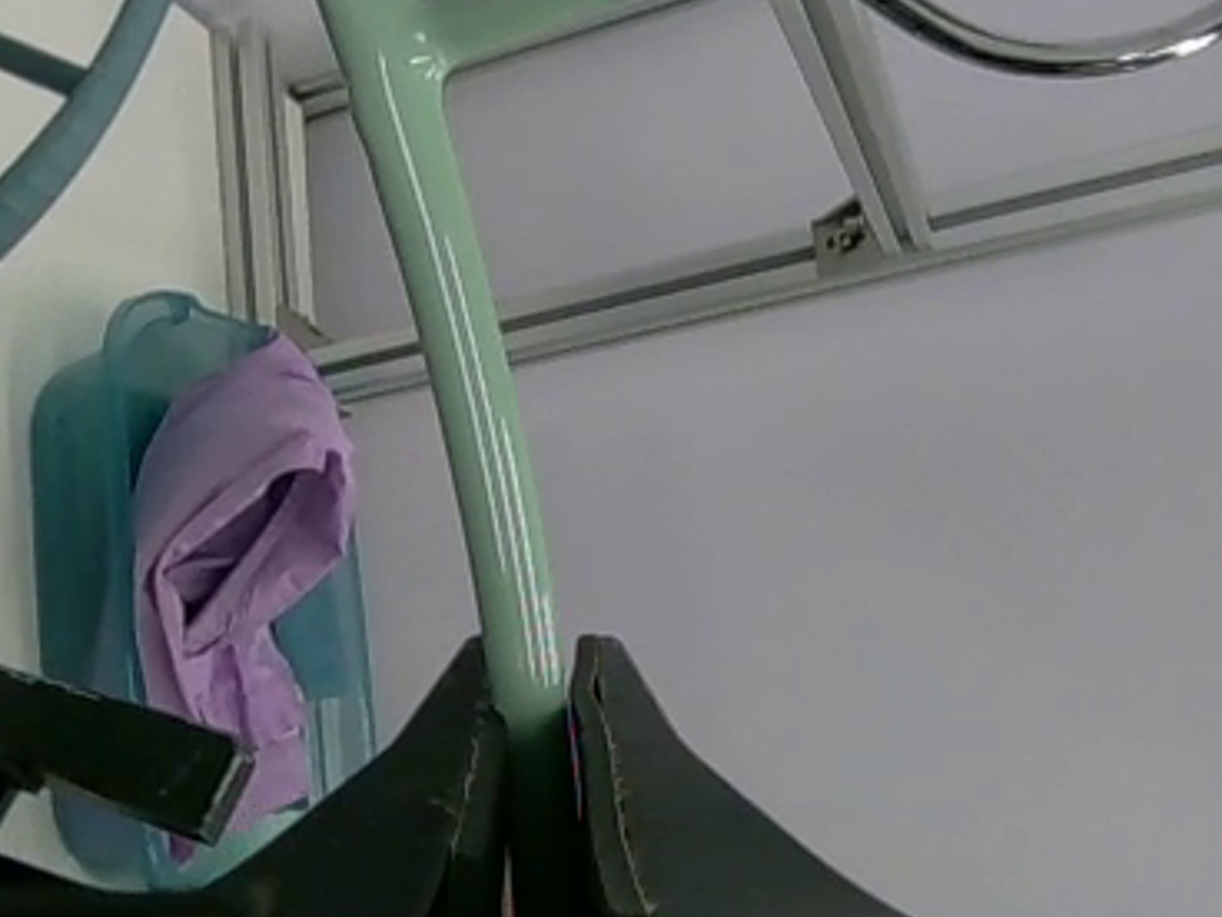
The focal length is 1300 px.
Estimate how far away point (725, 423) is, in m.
0.975
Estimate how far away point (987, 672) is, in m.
0.873
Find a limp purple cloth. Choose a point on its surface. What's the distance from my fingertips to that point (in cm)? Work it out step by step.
Where the fingertips would meet: pixel (543, 654), depth: about 14.9 cm
Limp purple cloth: pixel (247, 466), depth: about 65.7 cm
Forward = object depth - fingertip depth = 65.7 - 14.9 = 50.8 cm
Right of the fingertips: about -14.7 cm
Down from the fingertips: about -3.0 cm
Total distance = sqrt(forward^2 + right^2 + down^2) = sqrt(50.8^2 + (-14.7)^2 + (-3.0)^2) = 53.0 cm
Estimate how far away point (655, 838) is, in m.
0.085
